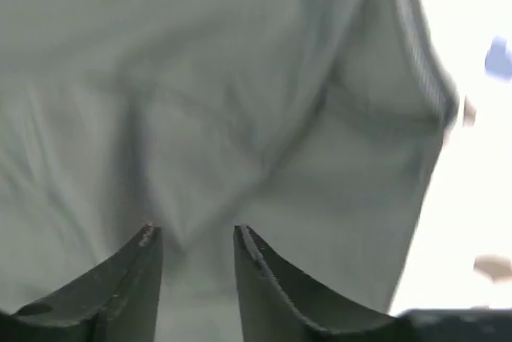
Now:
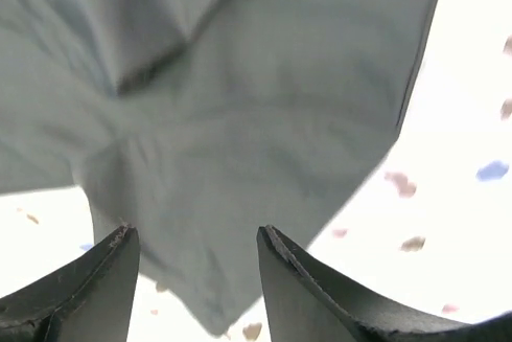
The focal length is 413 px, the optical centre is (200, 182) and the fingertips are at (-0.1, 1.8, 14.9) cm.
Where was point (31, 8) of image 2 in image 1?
[22, 192]
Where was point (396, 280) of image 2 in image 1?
out of view
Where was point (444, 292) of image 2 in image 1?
out of view
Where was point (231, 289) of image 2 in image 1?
out of view
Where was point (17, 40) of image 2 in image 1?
[6, 216]
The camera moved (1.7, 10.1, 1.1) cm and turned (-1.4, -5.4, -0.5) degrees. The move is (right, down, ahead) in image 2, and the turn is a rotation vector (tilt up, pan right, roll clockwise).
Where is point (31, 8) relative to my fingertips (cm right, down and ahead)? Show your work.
Match in image 1: (22, 192)
Lens distortion: small
With the camera's turn undone = (22, 192) rotated by (1.4, 5.4, 0.5) degrees = (66, 180)
Parallax in y = 180 - 8 = 172 px
Pixels from centre = 180 - 182 = -2 px
Depth = (focal length * move down - pixels from centre * move ahead) / parallax = (413 * 10.1 - (-2) * 1.1) / 172 = (4171.3 - (-2.2)) / 172 = 4173.5 / 172 = 24.3 cm
Right of the camera = (x - centre x) * depth / focal length = (31 - 200) * 24.3 / 413 = -9.9 cm
Down from the camera = (y - centre y) * depth / focal length = (8 - 182) * 24.3 / 413 = -10.2 cm
Offset = (right, down, depth) - fingertips = (-9.9, -10.2, 24.3) - (-0.1, 1.8, 14.9) = (-9.8, -12.0, 9.4) cm
If I closed now, would that point be between the fingertips? no
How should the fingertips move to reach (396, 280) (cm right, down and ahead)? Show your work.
Match in image 1: out of view, so can't triangulate
Depth ≈ 23.2 cm
Right of the camera = (x - centre x) * depth / focal length = (396 - 200) * 23.2 / 413 = 11.0 cm
Down from the camera = (y - centre y) * depth / focal length = (280 - 182) * 23.2 / 413 = 5.5 cm
Offset = (right, down, depth) - fingertips = (11.0, 5.5, 23.2) - (-0.1, 1.8, 14.9) = (11.1, 3.7, 8.3) cm
If I closed now, would that point be between the fingertips? no
